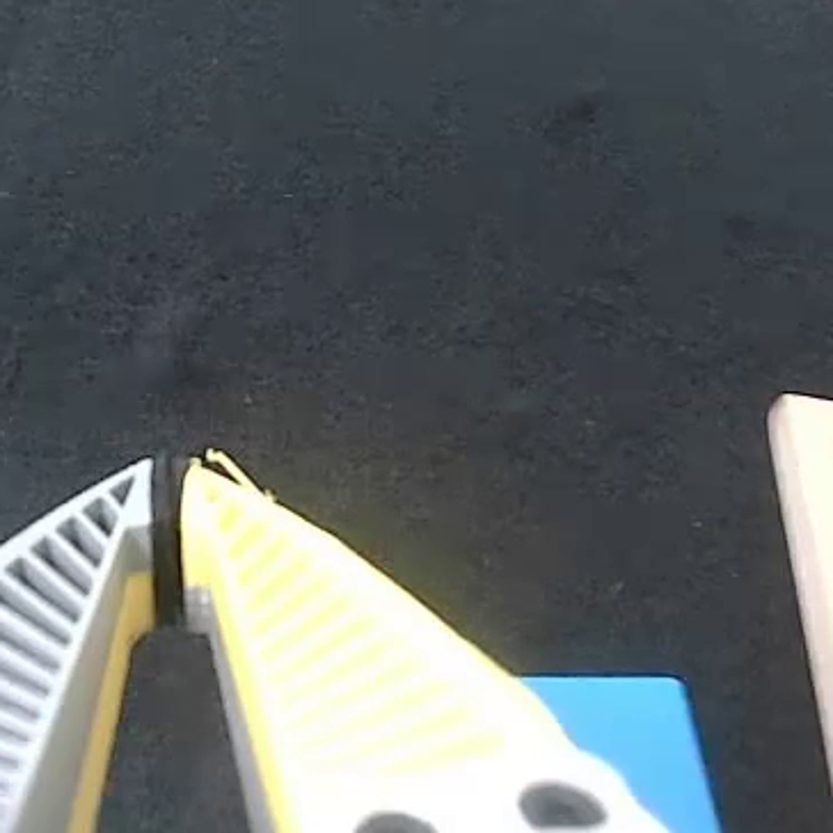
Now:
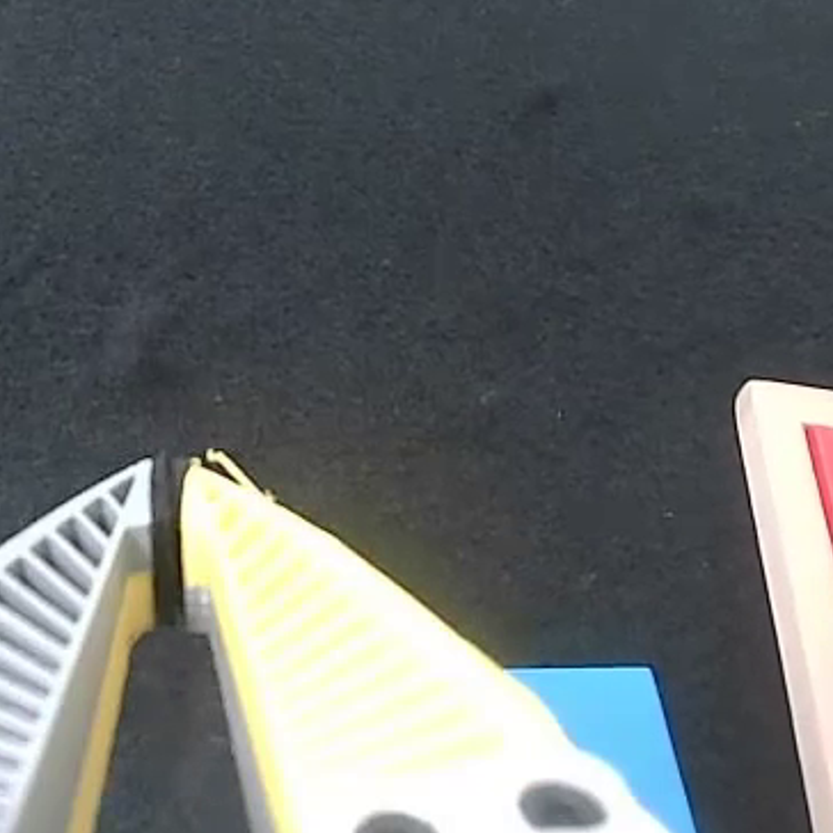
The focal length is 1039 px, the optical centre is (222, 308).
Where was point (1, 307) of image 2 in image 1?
[33, 304]
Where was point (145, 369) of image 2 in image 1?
[175, 369]
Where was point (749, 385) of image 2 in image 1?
[785, 399]
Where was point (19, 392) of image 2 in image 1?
[50, 389]
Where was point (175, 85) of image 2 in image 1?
[210, 86]
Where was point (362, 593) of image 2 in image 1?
on the gripper
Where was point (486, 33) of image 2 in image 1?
[524, 39]
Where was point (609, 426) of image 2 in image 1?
[643, 438]
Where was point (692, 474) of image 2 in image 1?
[726, 489]
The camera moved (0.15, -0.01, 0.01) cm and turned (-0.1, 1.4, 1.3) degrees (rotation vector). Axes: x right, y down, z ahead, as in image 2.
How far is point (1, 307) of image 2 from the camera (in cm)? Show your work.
Match in image 1: (33, 304)
Lens distortion: small
Corrected for the turn = (33, 304) rotated by (0.1, -1.4, -1.3) degrees = (7, 307)
Disparity in x = 7 - 1 = 6 px, too small to triangulate
Estimated depth ≈ 23.3 cm
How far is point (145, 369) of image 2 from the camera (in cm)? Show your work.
Match in image 1: (175, 369)
Lens distortion: small
Corrected for the turn = (175, 369) rotated by (0.1, -1.4, -1.3) degrees = (151, 369)
Disparity in x = 151 - 145 = 6 px, too small to triangulate
Estimated depth ≈ 22.4 cm
